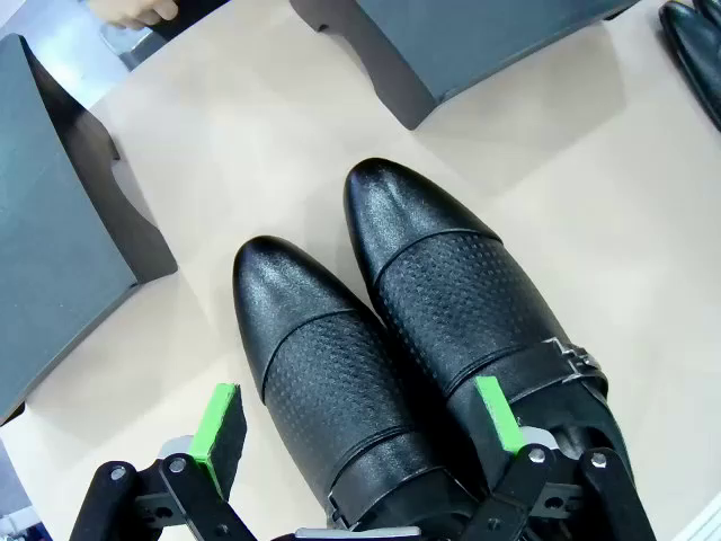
Straight-line distance, the surface at 624,264 to the buckled dress shoes @ 451,304: 15 cm.
As the crow flies, the surface at 646,365 to the surface at 612,284 is 6 cm.
The image puts the buckled dress shoes @ 451,304 at a depth of 19 cm.
Checking the surface at 646,365 against the surface at 109,416, the one with less depth is the surface at 646,365.
